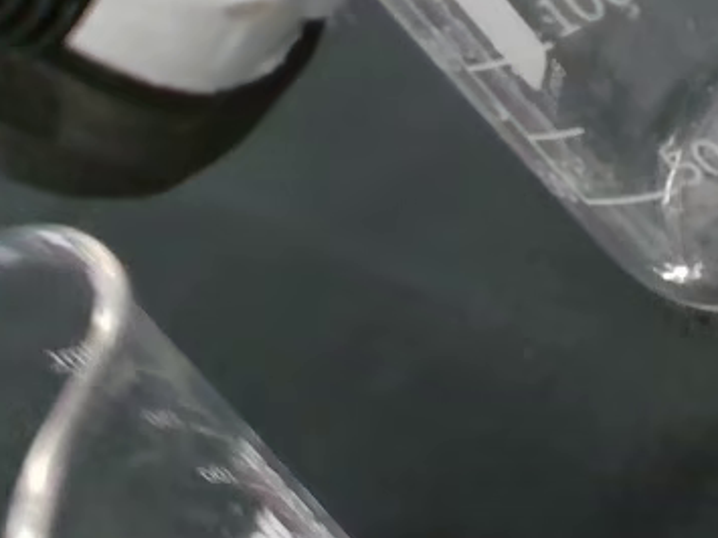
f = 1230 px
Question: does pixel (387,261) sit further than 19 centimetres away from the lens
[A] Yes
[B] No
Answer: [A] Yes

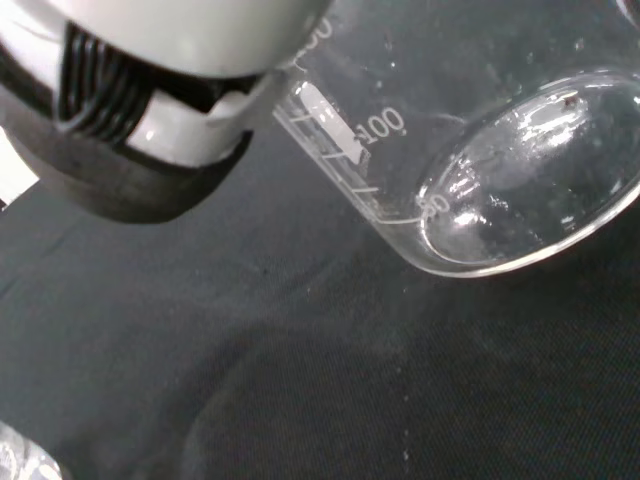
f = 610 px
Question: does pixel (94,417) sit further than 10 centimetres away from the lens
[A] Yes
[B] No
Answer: [A] Yes

